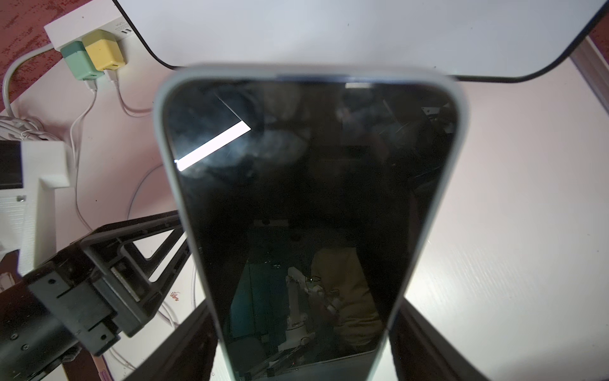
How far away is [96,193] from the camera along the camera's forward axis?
1.233 feet

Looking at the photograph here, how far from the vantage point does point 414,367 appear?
7.3cm

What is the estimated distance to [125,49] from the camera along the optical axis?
0.375 m

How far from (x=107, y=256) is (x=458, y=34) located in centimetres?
30.9

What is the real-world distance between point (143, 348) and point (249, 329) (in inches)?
15.04

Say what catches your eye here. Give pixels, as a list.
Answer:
- phone (310, 204)

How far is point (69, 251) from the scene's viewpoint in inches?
5.90

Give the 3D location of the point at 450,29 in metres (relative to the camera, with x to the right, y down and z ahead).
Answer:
(0.121, -0.118, 0.171)

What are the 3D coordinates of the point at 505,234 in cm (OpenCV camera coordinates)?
(22.3, 4.7, 23.1)

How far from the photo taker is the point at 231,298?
8.5 cm

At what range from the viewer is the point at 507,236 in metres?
0.231

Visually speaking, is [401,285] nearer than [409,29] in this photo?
Yes

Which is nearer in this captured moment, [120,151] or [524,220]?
[524,220]

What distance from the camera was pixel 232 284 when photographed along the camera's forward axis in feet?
0.272

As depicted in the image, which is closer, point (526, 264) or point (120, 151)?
point (526, 264)

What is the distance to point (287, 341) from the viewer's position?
0.300ft

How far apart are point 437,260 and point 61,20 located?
631mm

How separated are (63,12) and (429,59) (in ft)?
1.914
